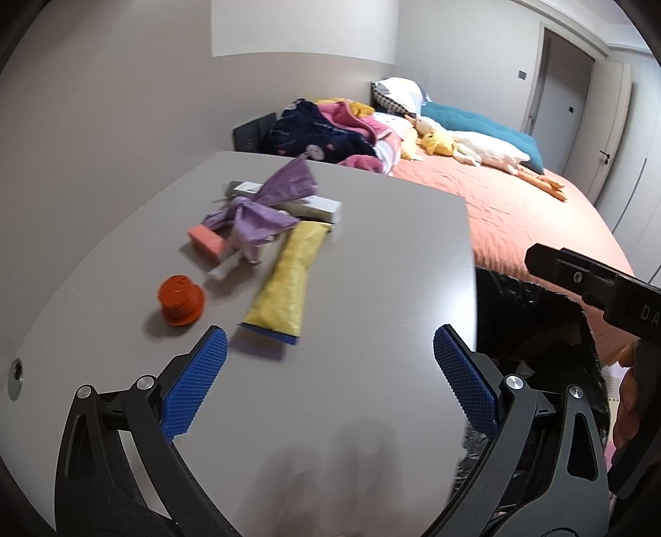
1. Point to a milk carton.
The camera can't see the milk carton from here.
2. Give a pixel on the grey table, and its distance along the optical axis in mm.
(372,289), 235 millimeters
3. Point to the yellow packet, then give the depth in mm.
(287,281), 205 millimeters
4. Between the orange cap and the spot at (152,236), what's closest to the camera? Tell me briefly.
I'd say the orange cap.
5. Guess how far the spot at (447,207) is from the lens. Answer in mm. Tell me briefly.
Approximately 348 millimeters.
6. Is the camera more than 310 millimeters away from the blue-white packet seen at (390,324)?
No blue-white packet in view, so I can't say.
